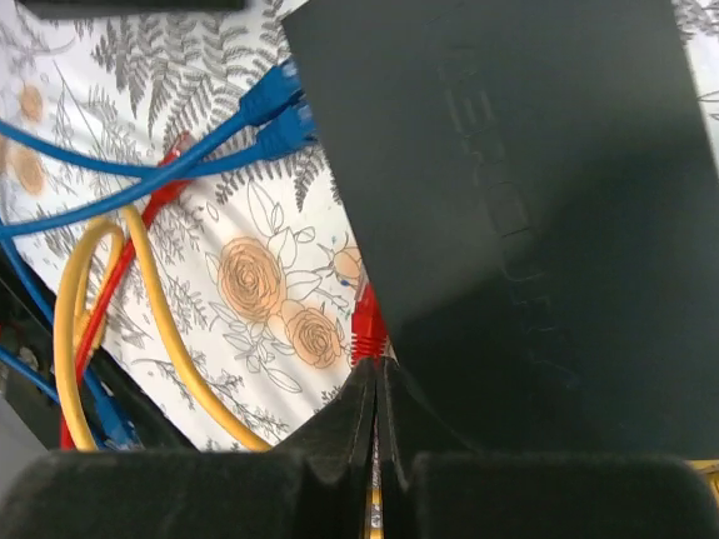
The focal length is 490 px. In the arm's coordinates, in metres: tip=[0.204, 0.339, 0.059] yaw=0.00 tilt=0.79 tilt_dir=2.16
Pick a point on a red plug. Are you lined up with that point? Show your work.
Red plug: pixel (369, 330)
Spot straight below the gripper: (397, 355)
Offset right in the image ≈ -0.016 m
Offset up in the image ≈ 0.004 m
Image right, in the arm's axes = (cos(yaw), sin(yaw)) = (cos(0.00), sin(0.00)) = (1.000, 0.000)
Image up, in the arm's axes = (-sin(yaw), cos(yaw)) = (0.000, 1.000)
Move = offset right * image right + offset up * image up = -0.016 * (1.000, 0.000) + 0.004 * (0.000, 1.000) = (-0.016, 0.004) m
Target = tip + move = (0.204, 0.339) + (-0.016, 0.004) = (0.188, 0.343) m
Length of the move = sqrt((-0.016)^2 + 0.004^2) = 0.016 m
Lined up (within 0.02 m)? 0.016 < 0.02, so yes
